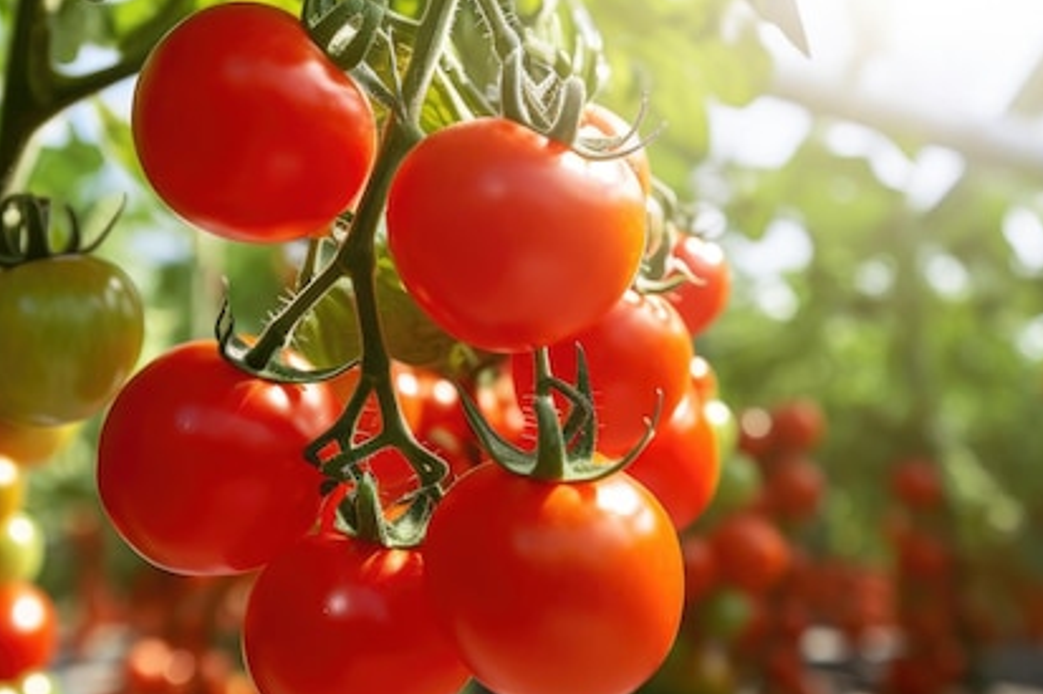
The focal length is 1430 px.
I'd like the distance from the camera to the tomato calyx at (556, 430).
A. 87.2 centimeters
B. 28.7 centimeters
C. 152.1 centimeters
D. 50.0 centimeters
B
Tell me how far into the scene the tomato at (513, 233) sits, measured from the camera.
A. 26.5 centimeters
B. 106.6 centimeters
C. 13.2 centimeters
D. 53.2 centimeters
A
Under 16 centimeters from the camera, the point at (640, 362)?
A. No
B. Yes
A
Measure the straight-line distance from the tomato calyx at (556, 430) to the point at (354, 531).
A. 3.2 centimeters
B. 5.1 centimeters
B
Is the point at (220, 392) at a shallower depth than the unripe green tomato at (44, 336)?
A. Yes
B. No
A
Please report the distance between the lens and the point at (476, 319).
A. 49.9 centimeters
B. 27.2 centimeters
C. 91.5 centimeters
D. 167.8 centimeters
B
